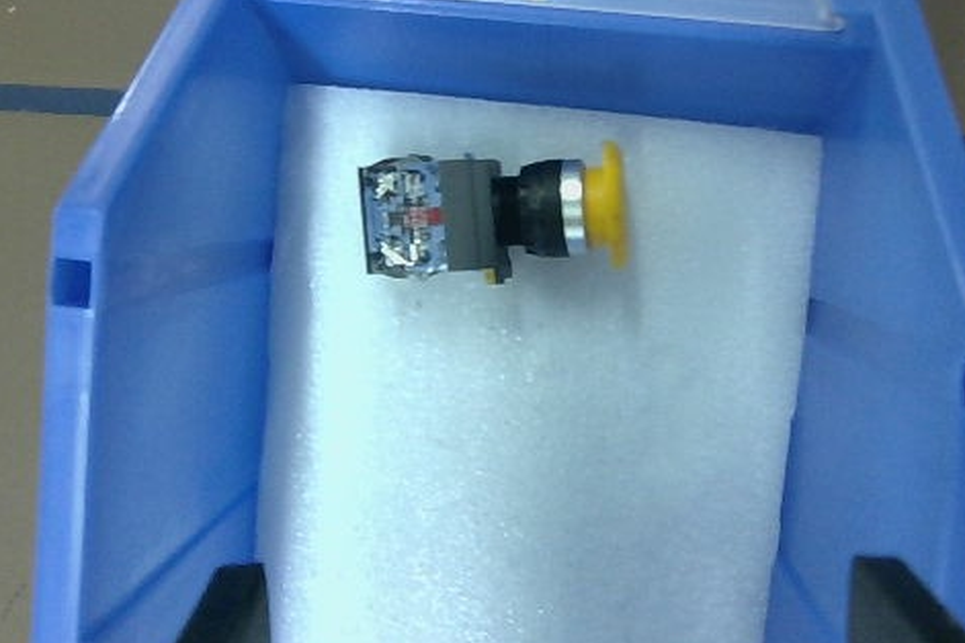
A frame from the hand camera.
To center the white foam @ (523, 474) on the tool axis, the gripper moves 0.1 centimetres right and 3.3 centimetres down.
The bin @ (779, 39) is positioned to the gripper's right.
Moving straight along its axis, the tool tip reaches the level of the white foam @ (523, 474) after 14.3 centimetres.
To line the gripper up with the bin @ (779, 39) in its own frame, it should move 7.1 centimetres right and 10.2 centimetres up.
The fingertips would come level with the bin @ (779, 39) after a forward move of 11.7 centimetres.
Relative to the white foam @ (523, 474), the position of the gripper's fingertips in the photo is lower.
